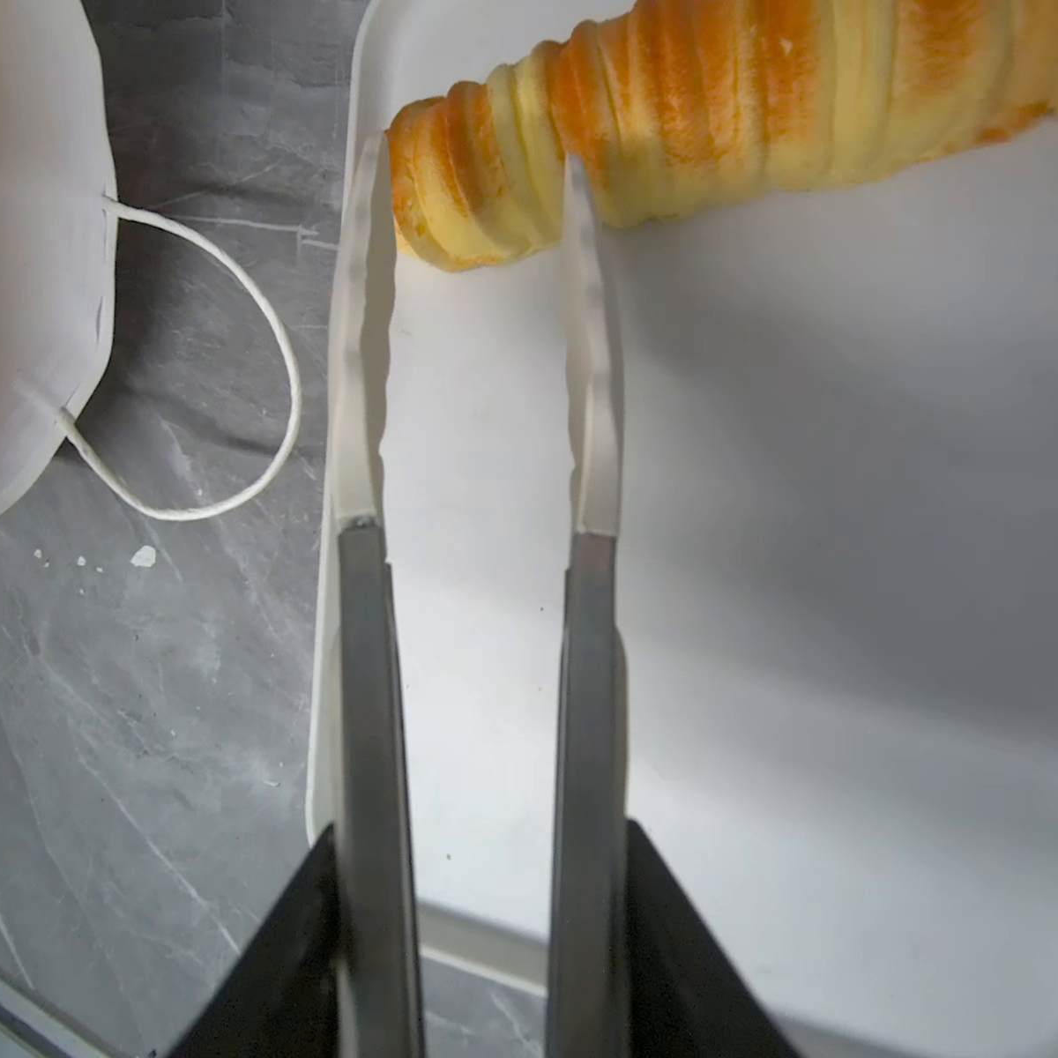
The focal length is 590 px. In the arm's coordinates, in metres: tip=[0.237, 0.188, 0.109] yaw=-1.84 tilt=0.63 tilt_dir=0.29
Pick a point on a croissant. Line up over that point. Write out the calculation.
Croissant: at (707, 100)
Where the gripper would land: (472, 851)
Offset right in the image ≈ 0.038 m
Offset up in the image ≈ 0.148 m
Image right, in the arm's axes = (cos(yaw), sin(yaw)) = (cos(-1.84), sin(-1.84)) = (-0.266, -0.964)
Image up, in the arm's axes = (-sin(yaw), cos(yaw)) = (0.964, -0.266)
Move = offset right × image right + offset up × image up = 0.038 × (-0.266, -0.964) + 0.148 × (0.964, -0.266) = (0.133, -0.076) m
New position = tip + move = (0.237, 0.188) + (0.133, -0.076) = (0.370, 0.112) m
Distance to move = √(0.133² + (-0.076)²) = 0.153 m
Lined up before the move (within 0.02 m)? 0.153 ≥ 0.02, so no
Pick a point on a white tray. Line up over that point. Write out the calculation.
White tray: at (912, 354)
Where the gripper would land: (472, 851)
Offset right in the image ≈ 0.088 m
Offset up in the image ≈ 0.093 m
Image right, in the arm's axes = (cos(yaw), sin(yaw)) = (cos(-1.84), sin(-1.84)) = (-0.266, -0.964)
Image up, in the arm's axes = (-sin(yaw), cos(yaw)) = (0.964, -0.266)
Move = offset right × image right + offset up × image up = 0.088 × (-0.266, -0.964) + 0.093 × (0.964, -0.266) = (0.066, -0.110) m
New position = tip + move = (0.237, 0.188) + (0.066, -0.110) = (0.303, 0.078) m
Distance to move = √(0.066² + (-0.110)²) = 0.128 m
Lined up before the move (within 0.02 m)? 0.128 ≥ 0.02, so no
